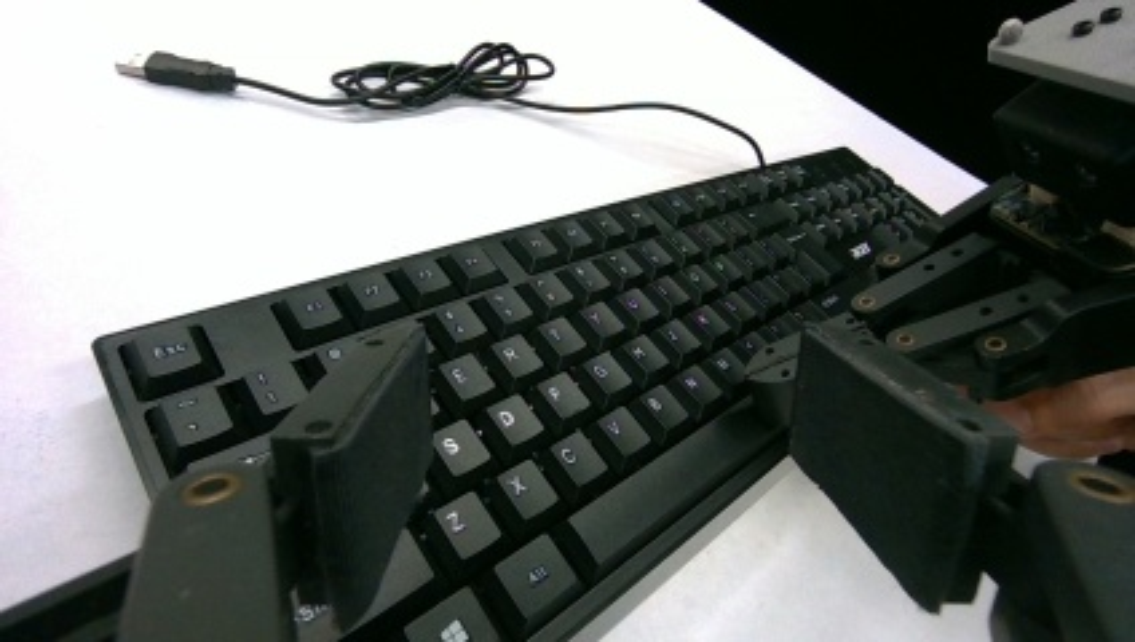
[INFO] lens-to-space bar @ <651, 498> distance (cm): 16.7
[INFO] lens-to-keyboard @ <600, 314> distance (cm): 20.8
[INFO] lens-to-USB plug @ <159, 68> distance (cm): 25.4
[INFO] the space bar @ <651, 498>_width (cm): 1.7
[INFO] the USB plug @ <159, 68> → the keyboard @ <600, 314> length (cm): 22.5
